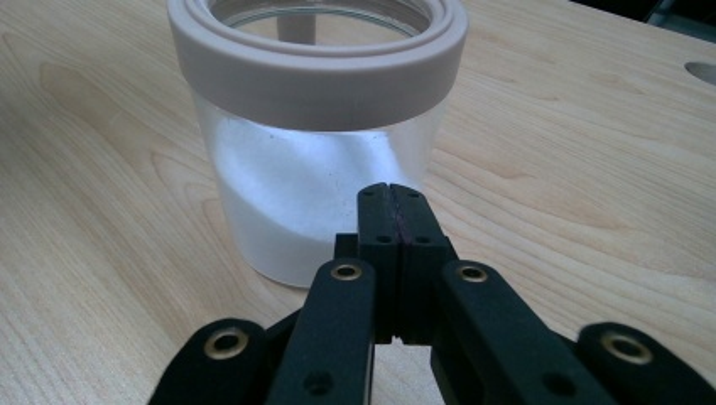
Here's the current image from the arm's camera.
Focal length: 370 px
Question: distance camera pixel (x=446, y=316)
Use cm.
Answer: I'd estimate 7.3 cm.

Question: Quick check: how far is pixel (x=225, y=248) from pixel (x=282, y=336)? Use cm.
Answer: 9.3 cm

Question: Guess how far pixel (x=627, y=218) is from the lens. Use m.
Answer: Roughly 0.182 m from the viewpoint.

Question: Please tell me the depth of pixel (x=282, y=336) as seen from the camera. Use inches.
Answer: I'd say 2.6 in.

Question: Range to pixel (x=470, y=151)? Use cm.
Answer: It's 20.8 cm away.

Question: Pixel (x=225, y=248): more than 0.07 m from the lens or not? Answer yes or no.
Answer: Yes

